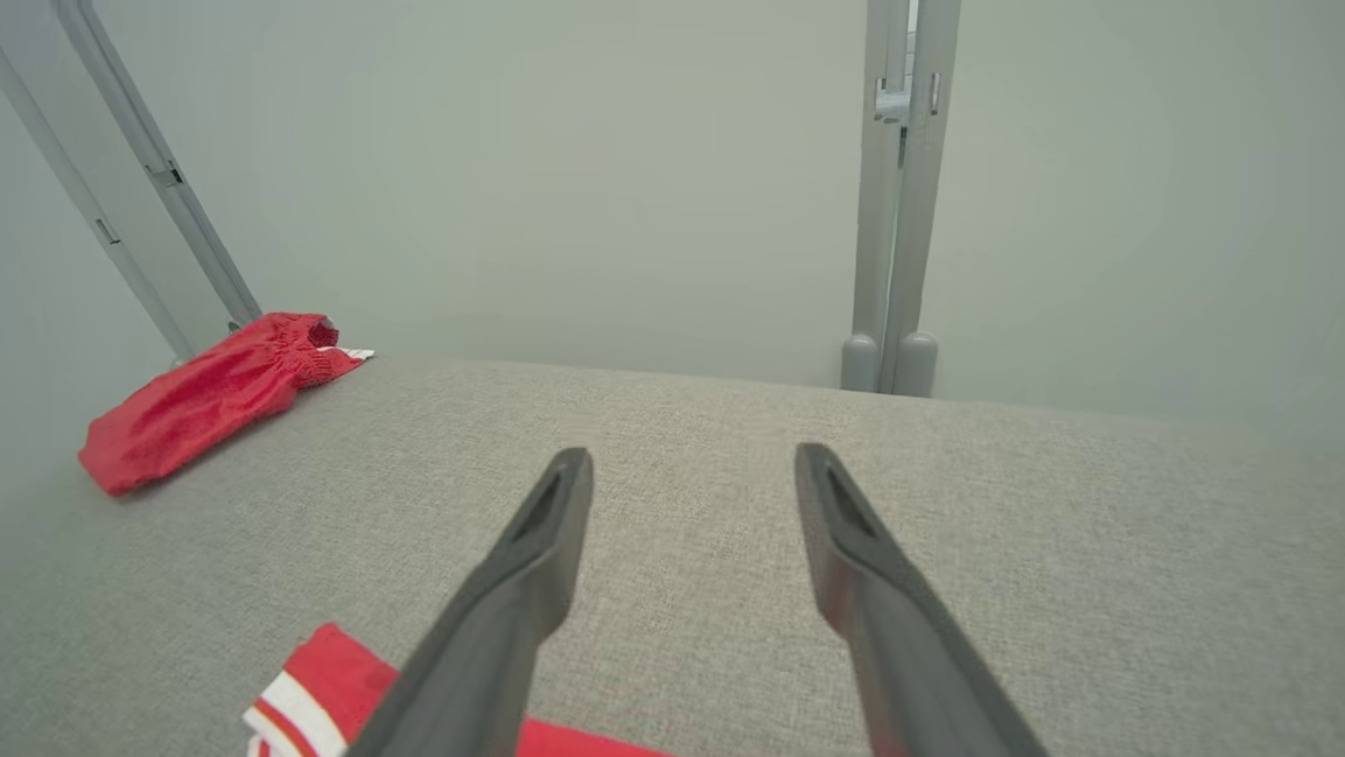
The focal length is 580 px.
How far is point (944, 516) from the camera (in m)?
0.26
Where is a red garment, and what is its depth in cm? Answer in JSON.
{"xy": [235, 386], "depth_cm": 41.8}
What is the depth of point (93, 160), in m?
0.69
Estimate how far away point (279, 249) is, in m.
0.81
